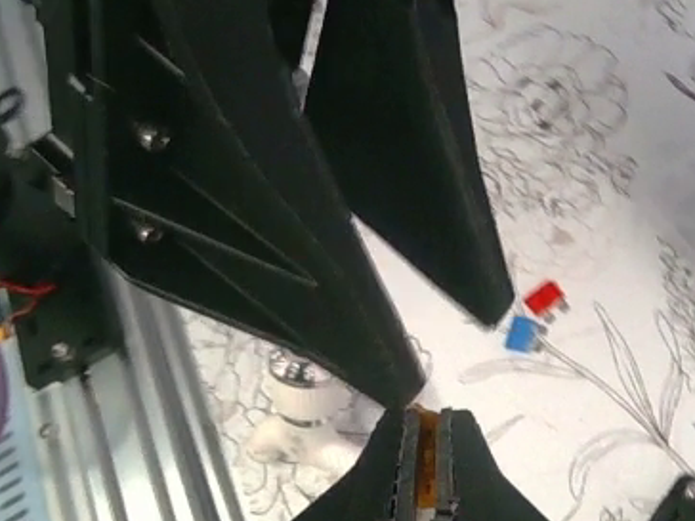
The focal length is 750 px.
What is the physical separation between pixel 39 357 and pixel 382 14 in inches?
16.03

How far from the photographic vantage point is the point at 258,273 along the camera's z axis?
17.3 cm

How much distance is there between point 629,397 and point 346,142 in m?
0.24

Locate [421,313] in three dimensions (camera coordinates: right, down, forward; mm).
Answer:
(42, 31, 427)

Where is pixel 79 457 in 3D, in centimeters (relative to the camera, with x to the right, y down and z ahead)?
(-16.5, 12.2, 47.3)

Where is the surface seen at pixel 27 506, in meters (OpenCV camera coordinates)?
(-0.195, 0.152, 0.470)

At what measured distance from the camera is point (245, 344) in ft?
1.52

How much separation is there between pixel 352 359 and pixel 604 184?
0.30 m

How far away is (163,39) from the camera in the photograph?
0.15 m

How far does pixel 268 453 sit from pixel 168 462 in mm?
76

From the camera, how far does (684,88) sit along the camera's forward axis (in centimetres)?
42.5

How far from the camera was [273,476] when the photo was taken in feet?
1.37

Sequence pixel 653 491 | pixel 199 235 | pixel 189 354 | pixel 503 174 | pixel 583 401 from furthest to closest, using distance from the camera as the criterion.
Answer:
pixel 189 354 → pixel 503 174 → pixel 583 401 → pixel 653 491 → pixel 199 235

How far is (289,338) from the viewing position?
0.18m

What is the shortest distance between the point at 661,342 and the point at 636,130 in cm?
13.1

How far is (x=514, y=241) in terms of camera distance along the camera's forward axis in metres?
0.42

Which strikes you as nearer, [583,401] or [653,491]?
[653,491]

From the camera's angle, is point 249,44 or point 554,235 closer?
point 249,44

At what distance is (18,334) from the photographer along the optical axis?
51.6 cm

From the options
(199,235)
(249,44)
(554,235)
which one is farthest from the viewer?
(554,235)

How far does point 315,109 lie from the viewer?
200 mm

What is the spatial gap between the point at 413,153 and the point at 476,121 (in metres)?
0.30

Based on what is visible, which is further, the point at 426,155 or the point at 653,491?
the point at 653,491
